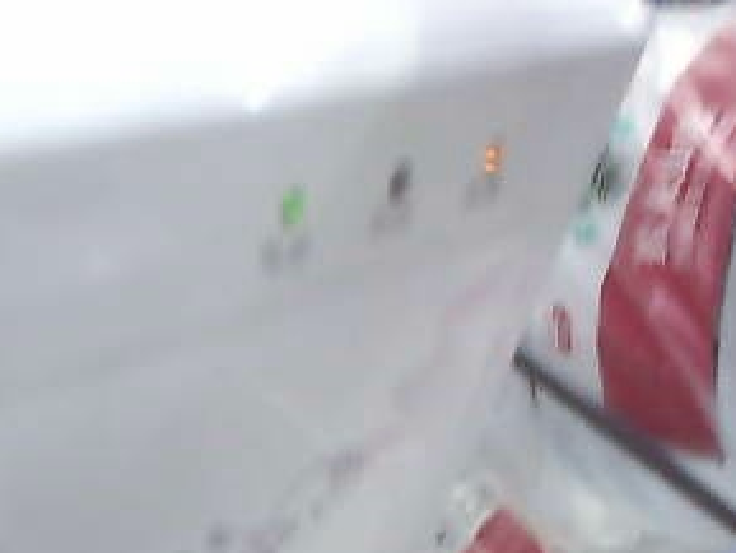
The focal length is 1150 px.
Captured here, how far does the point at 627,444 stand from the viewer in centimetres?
50.0

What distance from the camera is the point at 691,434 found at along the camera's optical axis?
1.562 feet

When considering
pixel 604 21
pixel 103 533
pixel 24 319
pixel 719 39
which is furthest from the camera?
pixel 719 39

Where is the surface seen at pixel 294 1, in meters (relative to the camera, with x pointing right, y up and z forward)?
(-0.012, 0.043, 0.182)

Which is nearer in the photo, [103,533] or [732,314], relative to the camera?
[103,533]

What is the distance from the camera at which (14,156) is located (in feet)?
0.462

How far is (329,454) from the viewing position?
232mm

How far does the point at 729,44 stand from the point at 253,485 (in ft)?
1.194

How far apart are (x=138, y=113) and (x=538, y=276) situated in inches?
4.72

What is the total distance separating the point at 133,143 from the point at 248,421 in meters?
0.069

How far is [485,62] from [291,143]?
0.041m

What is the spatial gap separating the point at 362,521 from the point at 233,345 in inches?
3.34

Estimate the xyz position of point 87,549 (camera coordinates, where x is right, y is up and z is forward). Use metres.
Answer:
(-0.048, -0.047, 0.194)

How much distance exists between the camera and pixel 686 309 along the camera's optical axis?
46.5 cm

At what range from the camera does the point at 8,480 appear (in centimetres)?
17.1

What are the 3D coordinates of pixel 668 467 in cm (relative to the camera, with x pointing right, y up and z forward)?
(12.4, -8.0, 48.9)

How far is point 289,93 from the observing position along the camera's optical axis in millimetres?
168

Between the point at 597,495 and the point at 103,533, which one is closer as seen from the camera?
the point at 103,533

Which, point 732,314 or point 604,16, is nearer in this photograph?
point 604,16

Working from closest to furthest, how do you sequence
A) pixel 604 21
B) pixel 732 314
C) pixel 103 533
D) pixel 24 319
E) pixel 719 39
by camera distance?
pixel 24 319, pixel 103 533, pixel 604 21, pixel 732 314, pixel 719 39

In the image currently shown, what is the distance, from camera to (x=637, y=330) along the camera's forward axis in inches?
19.02

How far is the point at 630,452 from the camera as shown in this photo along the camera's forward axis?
50.1 cm

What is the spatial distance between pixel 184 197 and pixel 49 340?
0.092 feet
